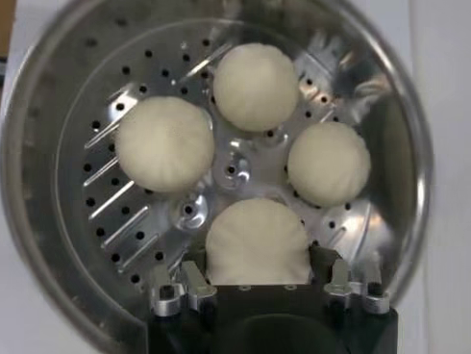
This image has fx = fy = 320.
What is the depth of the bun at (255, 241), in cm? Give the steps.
Actual size ~ 7.7 cm
Edge pixels: (206, 243), (307, 240)
Size in the image = sqrt((307 - 206)**2 + (243 - 240)**2) = 101 px
Depth = focal length * actual size / size in the image = 320 * 7.7 / 101 = 24.4 cm
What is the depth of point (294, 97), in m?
0.26
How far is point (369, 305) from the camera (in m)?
0.14
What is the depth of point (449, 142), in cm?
51.2
